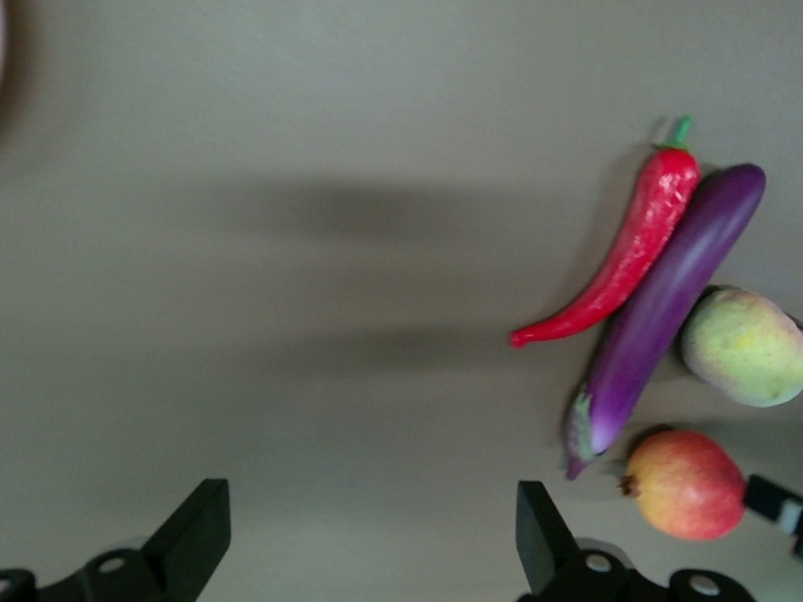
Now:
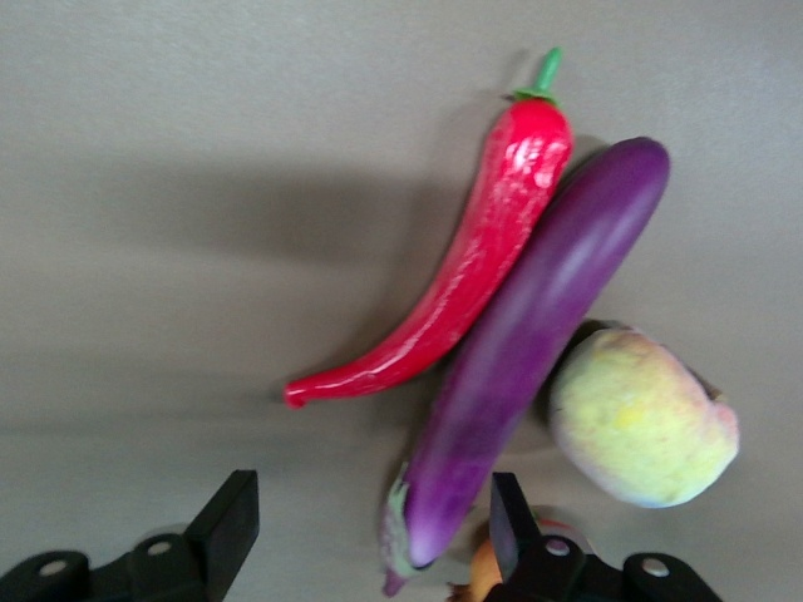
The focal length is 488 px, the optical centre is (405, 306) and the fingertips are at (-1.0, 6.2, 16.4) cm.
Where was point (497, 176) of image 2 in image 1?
[652, 197]
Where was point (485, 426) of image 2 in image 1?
[645, 353]
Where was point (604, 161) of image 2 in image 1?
[720, 180]
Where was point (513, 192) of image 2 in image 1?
[663, 206]
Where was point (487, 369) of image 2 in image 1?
[645, 316]
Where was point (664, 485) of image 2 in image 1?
[770, 386]
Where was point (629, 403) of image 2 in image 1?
[743, 333]
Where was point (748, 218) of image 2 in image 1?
out of view
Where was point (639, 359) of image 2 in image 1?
[748, 305]
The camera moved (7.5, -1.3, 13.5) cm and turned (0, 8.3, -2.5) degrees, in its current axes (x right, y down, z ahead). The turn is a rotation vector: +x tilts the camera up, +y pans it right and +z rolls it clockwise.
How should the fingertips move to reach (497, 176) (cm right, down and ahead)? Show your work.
Match in image 1: (652, 197)
Lens distortion: small
With the camera's turn undone = (652, 197) rotated by (0, -8.3, 2.5) degrees = (573, 212)
Parallax in x = 573 - 497 = 76 px
Pixels from centre = 573 - 405 = 168 px
Depth = (focal length * move right - pixels from centre * move ahead) / parallax = (488 * 7.5 - 168 * 13.5) / 76 = (3660 - 2268) / 76 = 1392 / 76 = 18.3 cm
Right of the camera = (x - centre x) * depth / focal length = (497 - 405) * 18.3 / 488 = 3.5 cm
Down from the camera = (y - centre y) * depth / focal length = (176 - 306) * 18.3 / 488 = -4.9 cm
Offset = (right, down, depth) - fingertips = (3.5, -4.9, 18.3) - (-1.0, 6.2, 16.4) = (4.5, -11.1, 1.9) cm
Between the fingers? no
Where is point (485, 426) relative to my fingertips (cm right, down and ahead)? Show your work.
Match in image 1: (645, 353)
Lens distortion: small
With the camera's turn undone = (645, 353) rotated by (0, -8.3, 2.5) degrees = (560, 359)
Parallax in x = 560 - 485 = 75 px
Pixels from centre = 560 - 405 = 155 px
Depth = (focal length * move right - pixels from centre * move ahead) / parallax = (488 * 7.5 - 155 * 13.5) / 75 = (3660 - 2092.5) / 75 = 1567.5 / 75 = 20.9 cm
Right of the camera = (x - centre x) * depth / focal length = (485 - 405) * 20.9 / 488 = 3.4 cm
Down from the camera = (y - centre y) * depth / focal length = (426 - 306) * 20.9 / 488 = 5.1 cm
Offset = (right, down, depth) - fingertips = (3.4, 5.1, 20.9) - (-1.0, 6.2, 16.4) = (4.4, -1.1, 4.5) cm
Between the fingers? no
